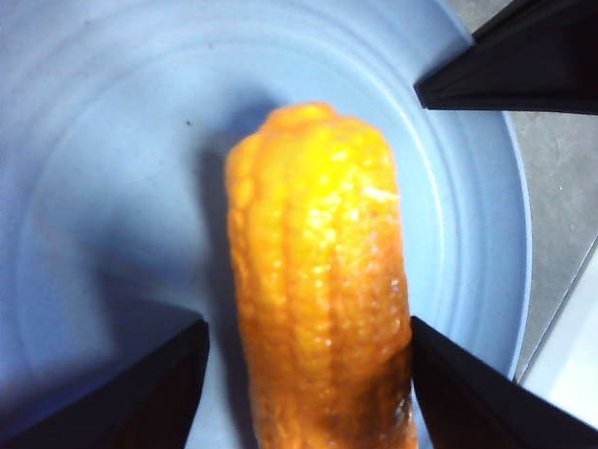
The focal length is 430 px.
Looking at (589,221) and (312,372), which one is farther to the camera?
(589,221)

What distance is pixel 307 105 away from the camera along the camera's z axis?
0.372 ft

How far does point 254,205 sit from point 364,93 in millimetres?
88

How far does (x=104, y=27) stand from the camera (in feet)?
0.394

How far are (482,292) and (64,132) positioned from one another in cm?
16.0

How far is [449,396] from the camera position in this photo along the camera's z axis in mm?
91

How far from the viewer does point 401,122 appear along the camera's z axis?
0.575 feet

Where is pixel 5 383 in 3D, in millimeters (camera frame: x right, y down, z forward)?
(-75, 41, 113)

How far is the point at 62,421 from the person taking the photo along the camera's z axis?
75 millimetres

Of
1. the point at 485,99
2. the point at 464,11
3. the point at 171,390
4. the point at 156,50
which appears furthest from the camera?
the point at 464,11

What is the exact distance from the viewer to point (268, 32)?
0.476 ft

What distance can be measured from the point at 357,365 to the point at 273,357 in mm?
20

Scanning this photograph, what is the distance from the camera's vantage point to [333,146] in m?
0.100

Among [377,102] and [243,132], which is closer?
[243,132]

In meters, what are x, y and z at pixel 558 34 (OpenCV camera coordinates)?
(0.083, -0.061, 0.139)

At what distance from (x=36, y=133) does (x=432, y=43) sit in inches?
5.28

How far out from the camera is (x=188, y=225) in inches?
5.40

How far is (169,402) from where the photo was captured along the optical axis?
96 millimetres

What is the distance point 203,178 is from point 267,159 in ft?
0.143

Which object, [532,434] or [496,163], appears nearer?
[532,434]

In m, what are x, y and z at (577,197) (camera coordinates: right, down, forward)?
(0.220, -0.022, 0.341)

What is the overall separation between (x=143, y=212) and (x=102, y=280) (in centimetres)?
2.3

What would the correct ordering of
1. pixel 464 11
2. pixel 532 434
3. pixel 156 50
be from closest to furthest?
pixel 532 434
pixel 156 50
pixel 464 11
